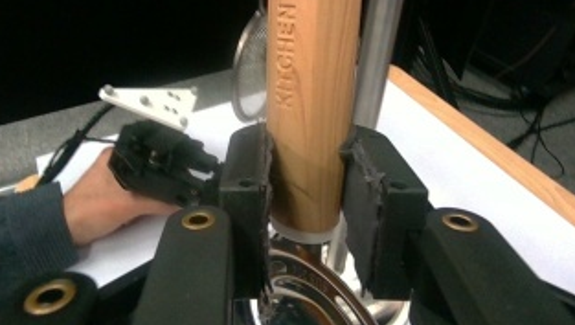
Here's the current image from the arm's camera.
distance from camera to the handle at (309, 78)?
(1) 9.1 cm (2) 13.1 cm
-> (1)
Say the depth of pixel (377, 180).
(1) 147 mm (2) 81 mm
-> (2)
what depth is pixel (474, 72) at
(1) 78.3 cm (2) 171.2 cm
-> (2)
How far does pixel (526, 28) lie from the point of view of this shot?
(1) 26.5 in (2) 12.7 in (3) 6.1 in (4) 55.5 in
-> (4)
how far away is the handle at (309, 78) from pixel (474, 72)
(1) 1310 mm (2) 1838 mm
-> (2)
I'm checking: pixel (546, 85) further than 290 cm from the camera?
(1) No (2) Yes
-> (1)
